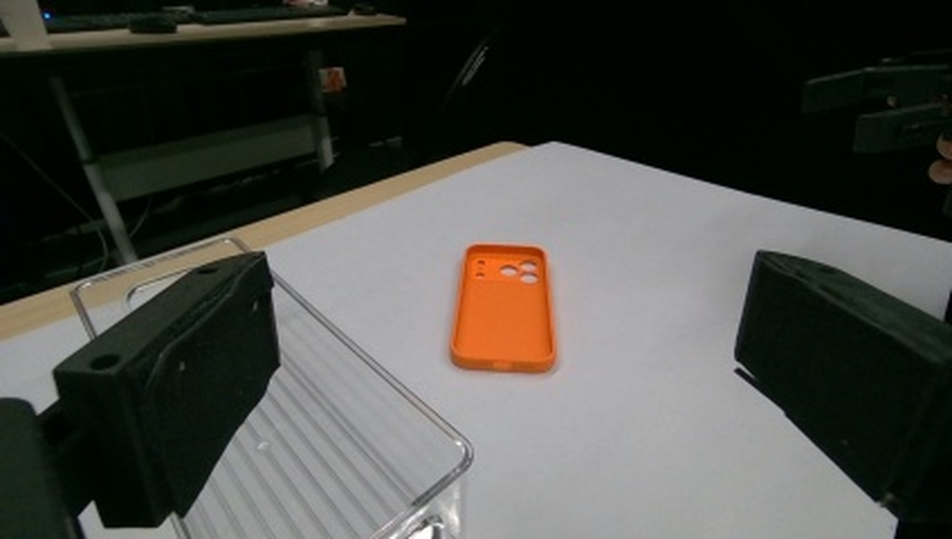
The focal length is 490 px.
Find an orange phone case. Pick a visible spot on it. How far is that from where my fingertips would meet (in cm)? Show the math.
Where the fingertips would meet: at (517, 302), depth ≈ 11.4 cm
Orange phone case: at (506, 306), depth ≈ 39.8 cm
Forward = object depth − fingertip depth = 39.8 − 11.4 = 28.4 cm
Right of the fingertips ≈ 1.5 cm
Down from the fingertips ≈ 2.2 cm
Total distance = √(forward² + right² + down²) = √(28.4² + 1.5² + 2.2²) = 28.5 cm
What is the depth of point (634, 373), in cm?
33.7
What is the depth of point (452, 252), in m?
0.47
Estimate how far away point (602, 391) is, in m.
0.32
